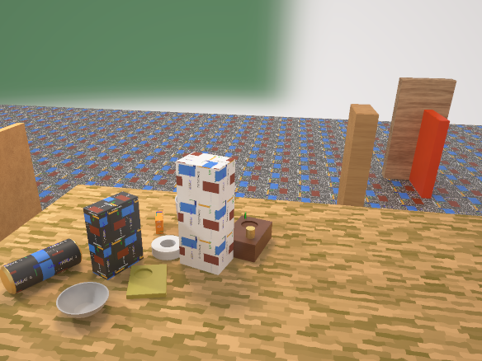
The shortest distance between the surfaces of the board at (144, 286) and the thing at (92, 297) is 3.2 cm.
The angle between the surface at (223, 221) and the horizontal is 90°.
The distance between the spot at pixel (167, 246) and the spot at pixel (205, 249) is 13.0 cm.
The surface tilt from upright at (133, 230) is 0°.
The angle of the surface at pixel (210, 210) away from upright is 0°.
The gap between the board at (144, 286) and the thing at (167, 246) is 2.6 cm.
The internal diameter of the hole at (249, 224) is 3.6 cm.
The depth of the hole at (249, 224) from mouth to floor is 0.5 cm.
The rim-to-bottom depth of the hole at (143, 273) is 0.5 cm.
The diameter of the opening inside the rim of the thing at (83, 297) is 7.7 cm.
